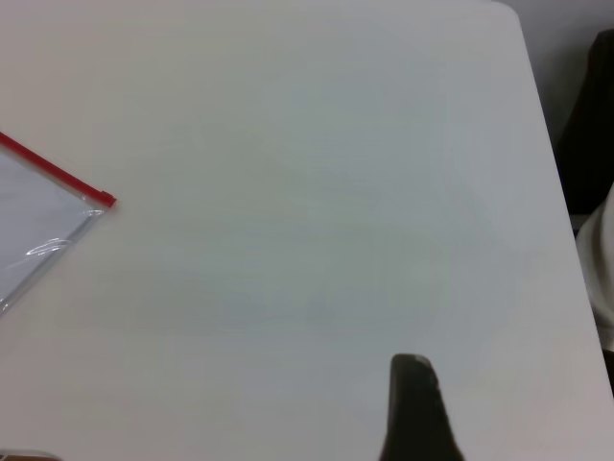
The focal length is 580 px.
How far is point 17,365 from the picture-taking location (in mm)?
469

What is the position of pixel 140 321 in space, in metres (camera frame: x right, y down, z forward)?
(-0.136, 0.073, 0.496)

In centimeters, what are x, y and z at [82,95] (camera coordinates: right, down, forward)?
(-23.4, -14.9, 62.7)

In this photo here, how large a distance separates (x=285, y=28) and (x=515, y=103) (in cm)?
28.3

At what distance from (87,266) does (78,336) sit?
0.218ft

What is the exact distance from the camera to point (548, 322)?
1.706ft

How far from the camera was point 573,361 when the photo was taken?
50.2 centimetres

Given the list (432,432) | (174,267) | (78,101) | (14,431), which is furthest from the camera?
(78,101)

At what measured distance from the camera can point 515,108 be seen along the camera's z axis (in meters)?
0.66

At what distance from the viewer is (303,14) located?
0.72 m

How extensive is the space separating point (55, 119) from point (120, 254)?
0.18 m

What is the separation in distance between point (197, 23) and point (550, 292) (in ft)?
1.62

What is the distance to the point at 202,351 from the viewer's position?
0.48 metres

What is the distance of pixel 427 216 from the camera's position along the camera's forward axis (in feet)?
1.88

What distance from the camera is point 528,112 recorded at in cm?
65.8

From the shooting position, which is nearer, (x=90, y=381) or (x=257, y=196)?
(x=90, y=381)

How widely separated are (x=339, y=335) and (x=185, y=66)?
360 millimetres

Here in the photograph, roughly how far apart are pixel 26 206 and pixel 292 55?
0.34 meters

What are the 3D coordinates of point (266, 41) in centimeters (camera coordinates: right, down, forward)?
(-4.2, -22.9, 69.3)

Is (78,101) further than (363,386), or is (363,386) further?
(78,101)

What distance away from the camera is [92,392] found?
1.514 feet

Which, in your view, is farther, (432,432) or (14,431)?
(14,431)

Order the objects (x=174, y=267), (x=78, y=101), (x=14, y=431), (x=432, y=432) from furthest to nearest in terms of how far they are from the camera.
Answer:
(x=78, y=101) → (x=174, y=267) → (x=14, y=431) → (x=432, y=432)
